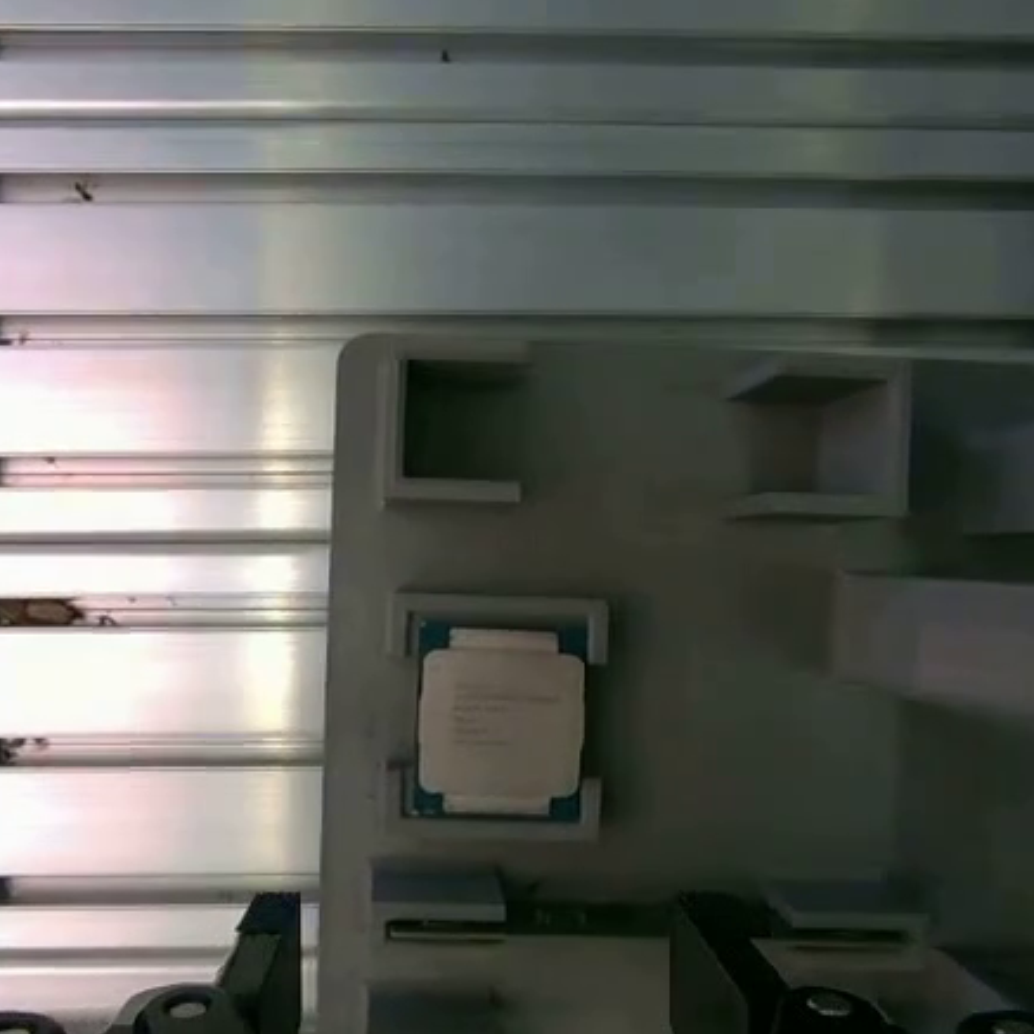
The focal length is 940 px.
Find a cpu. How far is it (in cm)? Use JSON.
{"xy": [500, 720], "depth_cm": 24.5}
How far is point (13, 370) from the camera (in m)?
0.26
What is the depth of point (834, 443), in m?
0.25
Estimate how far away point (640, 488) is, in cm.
25.9
